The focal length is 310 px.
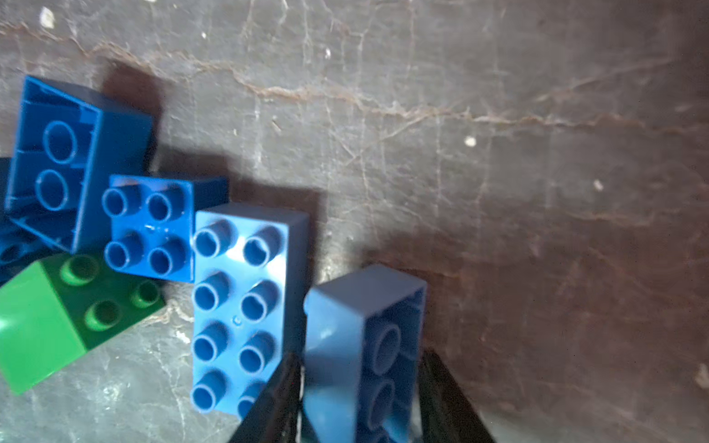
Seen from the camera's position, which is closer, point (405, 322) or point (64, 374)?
point (405, 322)

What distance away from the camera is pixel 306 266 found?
112mm

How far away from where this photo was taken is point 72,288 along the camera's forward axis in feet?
0.337

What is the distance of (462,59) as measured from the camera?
0.091m

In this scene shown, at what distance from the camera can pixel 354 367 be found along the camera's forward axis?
80mm

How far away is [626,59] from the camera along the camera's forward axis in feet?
0.270

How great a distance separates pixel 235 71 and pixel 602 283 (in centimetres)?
13.6

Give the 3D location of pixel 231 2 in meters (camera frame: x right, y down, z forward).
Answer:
(-0.043, -0.071, 0.101)

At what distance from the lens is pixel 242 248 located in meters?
0.094

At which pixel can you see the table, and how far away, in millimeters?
(539, 72), 87 millimeters

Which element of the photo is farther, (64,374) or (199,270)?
(64,374)

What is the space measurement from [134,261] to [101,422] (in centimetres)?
9.8

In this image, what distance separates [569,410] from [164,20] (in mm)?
188

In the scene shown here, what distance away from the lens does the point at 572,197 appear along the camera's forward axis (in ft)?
0.302

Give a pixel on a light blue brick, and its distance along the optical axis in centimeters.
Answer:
[364,309], 7.8 centimeters

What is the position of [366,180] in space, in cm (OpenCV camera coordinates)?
(0.4, -1.3, 10.4)

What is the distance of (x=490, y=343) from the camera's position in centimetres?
10.5

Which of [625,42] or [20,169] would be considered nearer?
[625,42]

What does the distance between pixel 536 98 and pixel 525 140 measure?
1.2cm
